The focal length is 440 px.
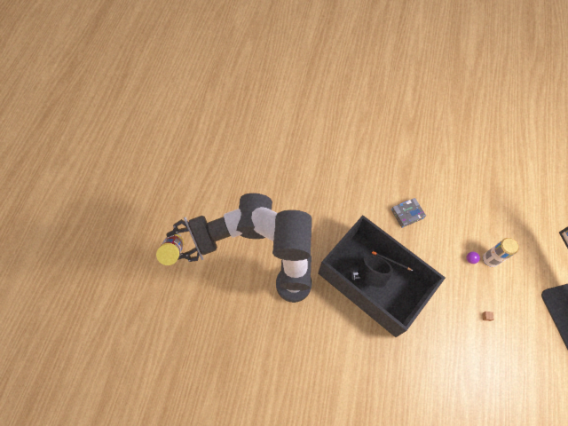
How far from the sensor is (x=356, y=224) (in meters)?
1.34

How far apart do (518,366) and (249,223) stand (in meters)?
0.91

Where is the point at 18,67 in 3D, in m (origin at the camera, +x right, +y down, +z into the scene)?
(-1.028, -0.565, 1.713)

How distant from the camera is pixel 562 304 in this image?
4.473 feet

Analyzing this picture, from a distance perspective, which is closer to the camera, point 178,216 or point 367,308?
point 367,308

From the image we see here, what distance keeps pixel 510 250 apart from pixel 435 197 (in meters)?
0.31

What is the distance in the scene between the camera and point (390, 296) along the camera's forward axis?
1369 mm

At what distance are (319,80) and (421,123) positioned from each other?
0.42m

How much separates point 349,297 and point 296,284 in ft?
0.77

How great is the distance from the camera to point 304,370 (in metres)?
1.28

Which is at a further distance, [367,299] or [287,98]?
[287,98]

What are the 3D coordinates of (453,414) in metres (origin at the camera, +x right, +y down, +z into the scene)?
(0.473, 0.562, 1.238)

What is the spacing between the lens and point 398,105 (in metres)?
1.68

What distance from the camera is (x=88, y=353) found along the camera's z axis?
128.3 cm

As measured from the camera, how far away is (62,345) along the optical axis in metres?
1.29

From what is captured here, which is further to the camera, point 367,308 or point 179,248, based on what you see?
point 367,308

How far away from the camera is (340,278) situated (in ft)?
4.20

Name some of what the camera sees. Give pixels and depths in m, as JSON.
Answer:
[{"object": "can", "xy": [500, 252], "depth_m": 1.319}, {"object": "box", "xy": [408, 212], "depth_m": 1.463}, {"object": "bottle", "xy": [169, 249], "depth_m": 1.057}]
